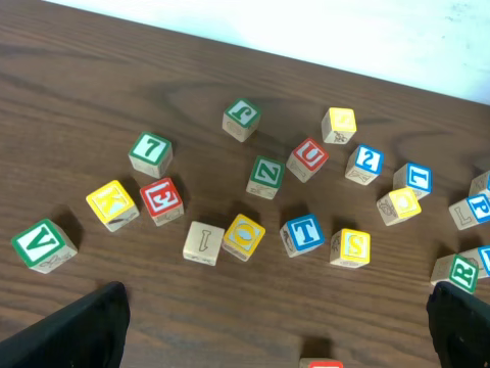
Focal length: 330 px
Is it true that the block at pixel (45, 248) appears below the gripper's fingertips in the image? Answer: No.
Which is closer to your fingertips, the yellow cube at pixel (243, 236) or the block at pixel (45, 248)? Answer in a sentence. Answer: The yellow cube is the nearer one.
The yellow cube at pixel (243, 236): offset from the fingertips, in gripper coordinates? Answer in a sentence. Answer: You'd move 1.1 inches to the left, 4.0 inches down and 7.0 inches forward.
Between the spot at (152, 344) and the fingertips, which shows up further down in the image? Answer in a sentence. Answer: In the image, the spot at (152, 344) appears further down.
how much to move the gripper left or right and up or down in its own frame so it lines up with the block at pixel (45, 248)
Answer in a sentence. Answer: Aligning the claw with the block at pixel (45, 248) in the end effector's frame takes 7.2 inches to the left and 3.5 inches down.
